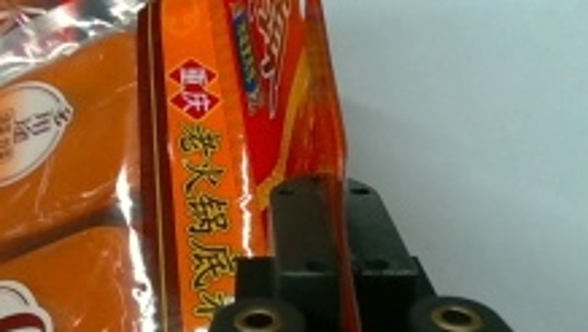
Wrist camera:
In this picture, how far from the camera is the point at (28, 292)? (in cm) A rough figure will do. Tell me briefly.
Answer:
That's 14 cm.
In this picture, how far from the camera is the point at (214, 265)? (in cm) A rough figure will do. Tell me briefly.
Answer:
That's 13 cm.
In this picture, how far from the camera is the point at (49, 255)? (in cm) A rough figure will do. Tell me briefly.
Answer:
That's 14 cm.
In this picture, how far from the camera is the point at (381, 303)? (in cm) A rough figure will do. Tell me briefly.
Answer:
That's 8 cm.
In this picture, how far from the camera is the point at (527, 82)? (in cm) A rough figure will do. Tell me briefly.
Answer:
That's 20 cm.
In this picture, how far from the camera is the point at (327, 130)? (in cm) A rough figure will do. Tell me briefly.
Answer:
That's 9 cm.
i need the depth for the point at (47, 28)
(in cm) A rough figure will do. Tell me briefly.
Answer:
Maybe 24 cm.
